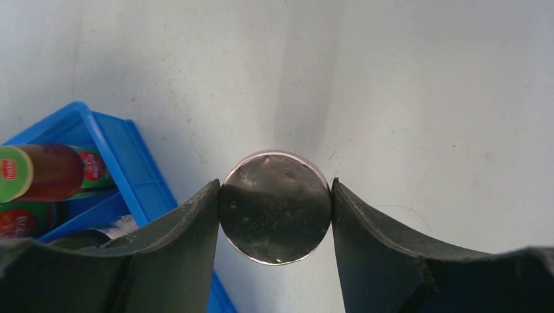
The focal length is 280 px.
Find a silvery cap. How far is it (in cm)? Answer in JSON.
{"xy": [274, 207], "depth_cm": 13.6}
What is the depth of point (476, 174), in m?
0.319
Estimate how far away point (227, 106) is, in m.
0.337
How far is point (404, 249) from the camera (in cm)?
6.5
